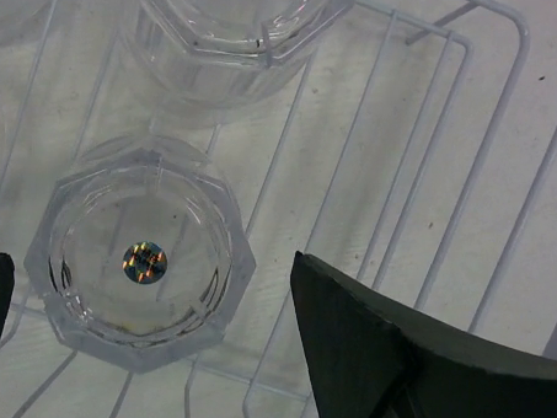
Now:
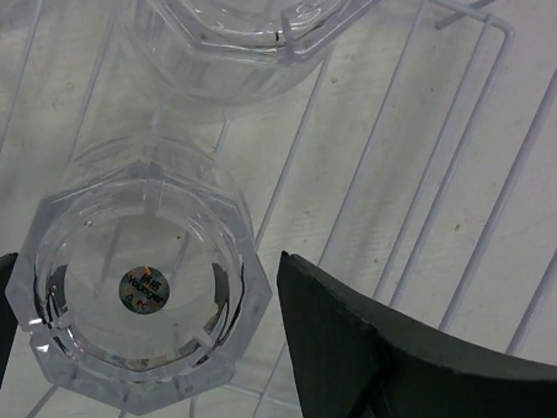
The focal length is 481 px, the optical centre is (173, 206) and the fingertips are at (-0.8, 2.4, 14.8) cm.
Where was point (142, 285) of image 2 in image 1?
[143, 258]
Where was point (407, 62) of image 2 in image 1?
[379, 74]
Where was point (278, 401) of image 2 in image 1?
[267, 387]
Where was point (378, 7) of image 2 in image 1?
[350, 23]
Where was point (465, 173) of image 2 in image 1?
[434, 175]
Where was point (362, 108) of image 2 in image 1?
[340, 116]
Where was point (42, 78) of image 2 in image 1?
[49, 87]
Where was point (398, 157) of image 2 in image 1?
[374, 160]
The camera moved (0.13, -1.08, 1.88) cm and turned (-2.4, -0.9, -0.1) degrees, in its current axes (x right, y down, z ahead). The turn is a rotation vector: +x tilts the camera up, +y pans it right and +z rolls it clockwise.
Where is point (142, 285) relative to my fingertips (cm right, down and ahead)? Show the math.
Match in image 1: (143, 258)
Lens distortion: small
With the camera's turn undone = (143, 258) rotated by (2.4, 0.9, 0.1) degrees = (151, 238)
Shift in y = 238 - 285 = -47 px
Pixels from centre = 238 - 206 = 32 px
Depth = (focal length * move down - pixels from centre * move ahead) / shift = (481 * (-1.08) - 32 * 1.88) / (-47) = (-519.48 - 60.16) / (-47) = -579.64 / (-47) = 12.3 cm
Right of the camera = (x - centre x) * depth / focal length = (142 - 173) * 12.3 / 481 = -0.8 cm
Down from the camera = (y - centre y) * depth / focal length = (285 - 206) * 12.3 / 481 = 2.0 cm
Offset = (right, down, depth) - fingertips = (-0.8, 2.0, 12.3) - (-0.8, 2.4, 14.8) = (0.0, -0.4, -2.5) cm
Between the fingers? no
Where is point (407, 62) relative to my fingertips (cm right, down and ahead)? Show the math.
Match in image 1: (379, 74)
Lens distortion: small
With the camera's turn undone = (379, 74) rotated by (2.4, 0.9, 0.1) degrees = (391, 51)
Shift in x = 391 - 407 = -16 px
Pixels from centre = 391 - 173 = 218 px
Depth = (focal length * move right - pixels from centre * move ahead) / shift = (481 * 0.13 - 218 * 1.88) / (-16) = (62.53 - 409.84) / (-16) = -347.31 / (-16) = 21.7 cm
Right of the camera = (x - centre x) * depth / focal length = (407 - 173) * 21.7 / 481 = 10.6 cm
Down from the camera = (y - centre y) * depth / focal length = (62 - 206) * 21.7 / 481 = -6.5 cm
Offset = (right, down, depth) - fingertips = (10.6, -6.5, 21.7) - (-0.8, 2.4, 14.8) = (11.4, -8.9, 6.9) cm
Between the fingers? no
